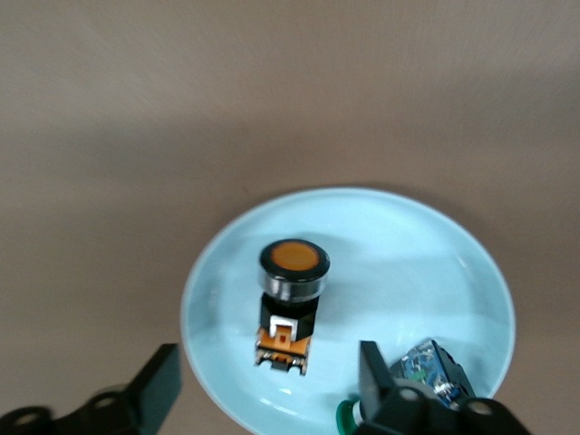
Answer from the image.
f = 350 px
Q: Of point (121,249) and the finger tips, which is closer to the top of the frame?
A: Point (121,249).
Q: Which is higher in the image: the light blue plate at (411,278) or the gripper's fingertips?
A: The light blue plate at (411,278).
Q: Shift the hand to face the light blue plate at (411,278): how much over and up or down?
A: Right: 7.8cm, up: 2.6cm.
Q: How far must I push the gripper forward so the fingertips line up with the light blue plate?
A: 3.8cm.
